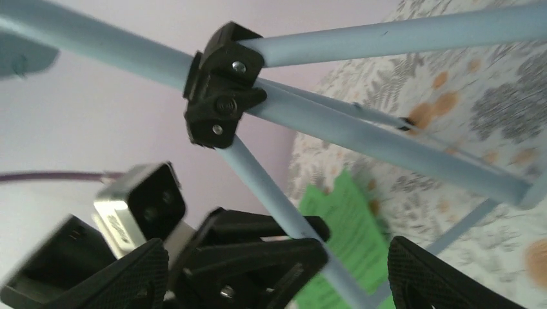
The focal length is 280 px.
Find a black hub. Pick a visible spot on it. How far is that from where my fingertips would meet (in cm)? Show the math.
Where the fingertips would meet: pixel (280, 255), depth ≈ 9.5 cm
Black hub: pixel (218, 84), depth ≈ 12.4 cm
Ahead = object depth - fingertip depth = 12.4 - 9.5 = 2.9 cm
Right of the fingertips ≈ -2.7 cm
Down from the fingertips ≈ -6.7 cm
Straight-line distance = √(ahead² + right² + down²) = √(2.9² + (-2.7)² + (-6.7)²) = 7.8 cm
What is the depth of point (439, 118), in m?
0.345
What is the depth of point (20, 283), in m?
0.174
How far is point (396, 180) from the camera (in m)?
0.385
